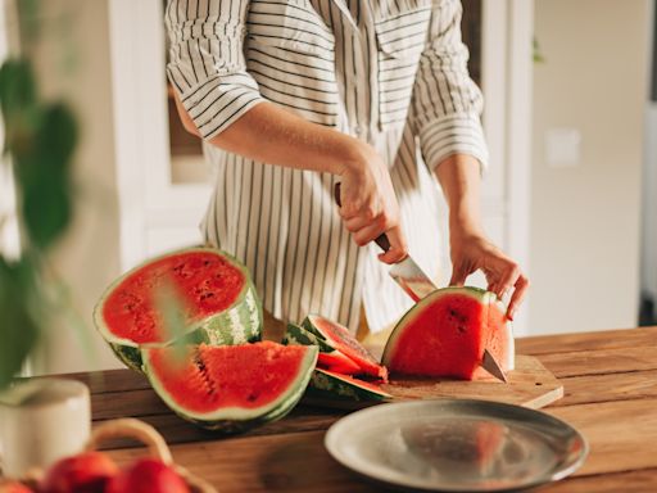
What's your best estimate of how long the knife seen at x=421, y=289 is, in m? Roughly 0.36 metres at its longest.
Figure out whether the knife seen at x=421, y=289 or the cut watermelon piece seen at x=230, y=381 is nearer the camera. The cut watermelon piece, I think.
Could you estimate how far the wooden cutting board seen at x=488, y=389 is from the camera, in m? Approximately 1.73 metres.
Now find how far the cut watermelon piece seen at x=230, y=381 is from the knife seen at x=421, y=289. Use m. My estimate is 0.41 metres.
